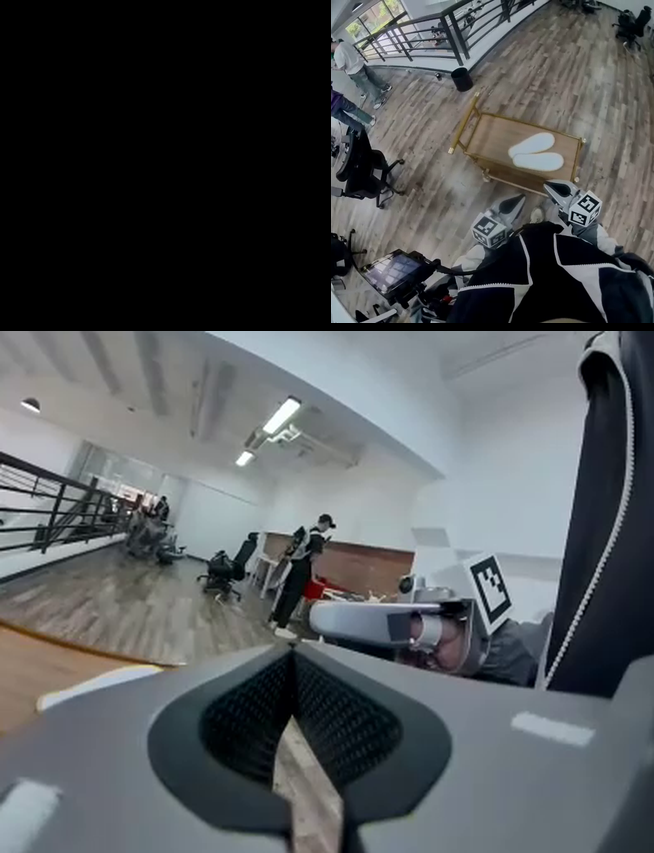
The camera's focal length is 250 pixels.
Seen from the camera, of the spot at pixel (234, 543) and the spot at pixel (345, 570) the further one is the spot at pixel (234, 543).
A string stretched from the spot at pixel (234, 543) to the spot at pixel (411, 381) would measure 5.09 metres.
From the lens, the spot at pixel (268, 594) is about 5.13 metres away.
